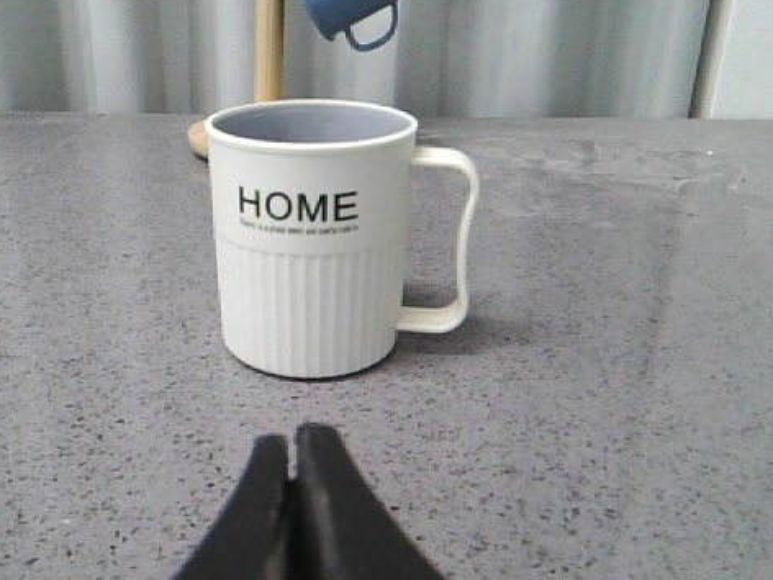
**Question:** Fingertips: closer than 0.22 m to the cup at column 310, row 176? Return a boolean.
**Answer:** true

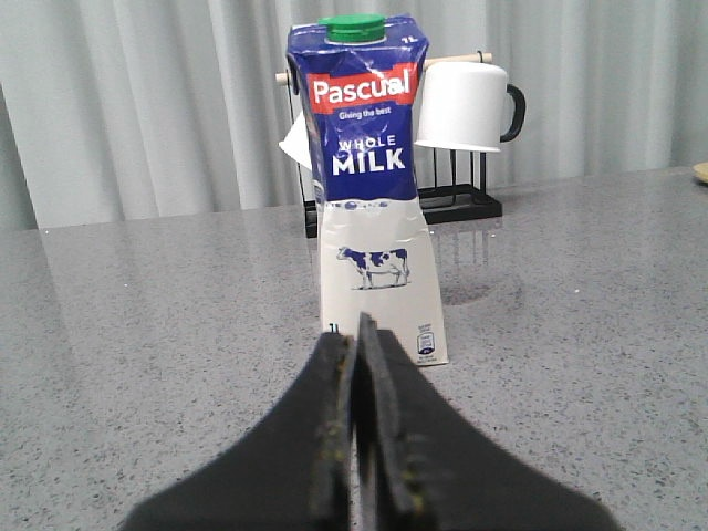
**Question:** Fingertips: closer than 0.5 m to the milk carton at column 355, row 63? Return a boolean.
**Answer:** true

